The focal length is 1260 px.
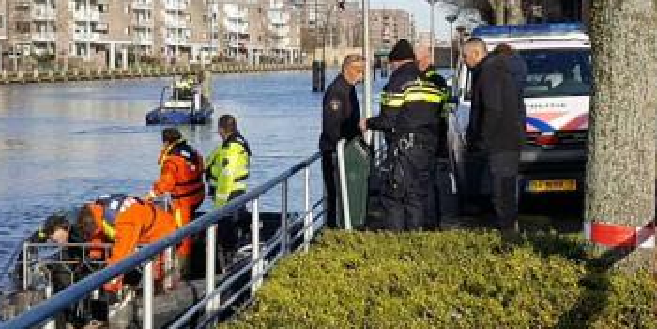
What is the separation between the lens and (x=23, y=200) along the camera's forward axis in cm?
3091

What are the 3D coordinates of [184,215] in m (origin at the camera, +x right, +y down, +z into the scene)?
(-1.68, 0.59, 14.87)

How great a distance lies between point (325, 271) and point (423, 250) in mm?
835

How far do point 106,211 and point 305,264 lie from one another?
27.3 ft

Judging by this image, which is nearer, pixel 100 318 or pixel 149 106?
pixel 100 318

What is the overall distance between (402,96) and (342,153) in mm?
893

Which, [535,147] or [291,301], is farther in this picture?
[535,147]

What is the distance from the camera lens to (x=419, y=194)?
11.7 meters

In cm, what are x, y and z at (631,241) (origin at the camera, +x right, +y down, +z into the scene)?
(138, 35, 576)

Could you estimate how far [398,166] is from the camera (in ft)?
38.6

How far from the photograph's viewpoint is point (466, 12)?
67.8 metres

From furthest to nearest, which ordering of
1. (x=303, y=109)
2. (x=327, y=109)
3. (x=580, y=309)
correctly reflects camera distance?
1. (x=303, y=109)
2. (x=327, y=109)
3. (x=580, y=309)

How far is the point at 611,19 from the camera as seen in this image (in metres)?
5.93

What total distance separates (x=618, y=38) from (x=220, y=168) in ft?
28.7

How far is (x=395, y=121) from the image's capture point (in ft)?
38.6

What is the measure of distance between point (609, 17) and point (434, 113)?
5.87 metres

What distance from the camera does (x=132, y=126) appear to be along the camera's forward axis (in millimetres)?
57251

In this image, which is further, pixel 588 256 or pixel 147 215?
pixel 147 215

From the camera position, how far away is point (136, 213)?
42.6ft

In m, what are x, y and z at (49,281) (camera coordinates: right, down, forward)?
(-3.03, 1.26, 13.89)

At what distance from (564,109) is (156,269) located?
5462 millimetres

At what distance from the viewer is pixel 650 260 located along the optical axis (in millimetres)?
5701

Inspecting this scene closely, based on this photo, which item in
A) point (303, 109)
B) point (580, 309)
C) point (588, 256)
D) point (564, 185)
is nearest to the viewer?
point (580, 309)
